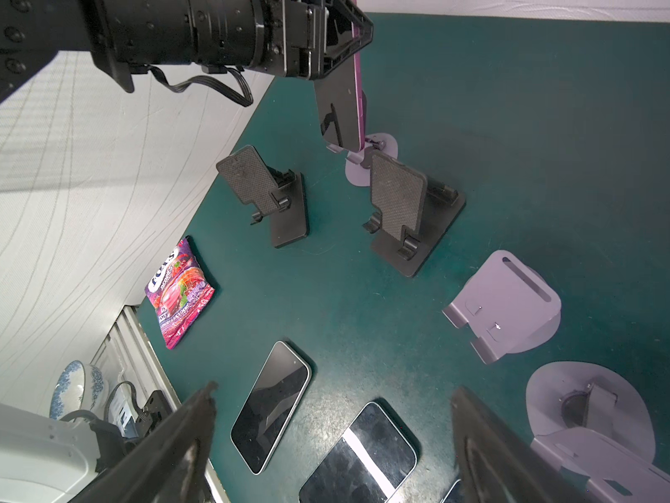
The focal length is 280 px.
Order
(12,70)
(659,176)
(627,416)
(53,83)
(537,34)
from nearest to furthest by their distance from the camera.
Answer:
(12,70), (627,416), (659,176), (537,34), (53,83)

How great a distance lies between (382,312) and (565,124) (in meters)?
0.286

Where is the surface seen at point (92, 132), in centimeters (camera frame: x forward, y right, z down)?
(45.2, -39.8, -18.3)

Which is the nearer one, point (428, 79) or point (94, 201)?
point (428, 79)

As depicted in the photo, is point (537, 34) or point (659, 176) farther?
point (537, 34)

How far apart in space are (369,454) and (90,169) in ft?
1.936

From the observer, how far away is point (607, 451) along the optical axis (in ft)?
0.574

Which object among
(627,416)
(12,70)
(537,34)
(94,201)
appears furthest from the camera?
(94,201)

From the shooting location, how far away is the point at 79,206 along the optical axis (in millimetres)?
486

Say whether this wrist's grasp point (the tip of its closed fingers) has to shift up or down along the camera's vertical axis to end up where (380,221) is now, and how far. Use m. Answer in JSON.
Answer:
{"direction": "up", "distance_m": 0.081}

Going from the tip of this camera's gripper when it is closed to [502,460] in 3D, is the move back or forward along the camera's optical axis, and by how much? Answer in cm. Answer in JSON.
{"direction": "back", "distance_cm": 2.8}

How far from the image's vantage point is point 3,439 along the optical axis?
24.3cm

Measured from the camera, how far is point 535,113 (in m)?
0.331

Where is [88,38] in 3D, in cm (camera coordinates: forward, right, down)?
(15.2, -13.7, -11.1)

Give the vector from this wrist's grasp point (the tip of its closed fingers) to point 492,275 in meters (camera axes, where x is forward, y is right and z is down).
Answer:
(0.144, 0.134, -0.029)

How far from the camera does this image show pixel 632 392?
238mm

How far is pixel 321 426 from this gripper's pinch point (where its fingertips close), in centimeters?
30.1

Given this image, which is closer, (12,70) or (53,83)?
(12,70)

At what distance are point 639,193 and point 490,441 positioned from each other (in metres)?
0.332

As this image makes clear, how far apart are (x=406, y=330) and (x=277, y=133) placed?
416mm

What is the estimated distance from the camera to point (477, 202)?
0.337 metres

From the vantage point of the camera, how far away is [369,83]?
18.32 inches

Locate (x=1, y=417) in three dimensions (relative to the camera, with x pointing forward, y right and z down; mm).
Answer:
(252, -297, 137)

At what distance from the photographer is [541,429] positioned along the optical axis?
10.20 inches

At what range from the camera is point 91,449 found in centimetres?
32.7

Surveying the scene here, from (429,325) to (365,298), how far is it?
8.3 cm
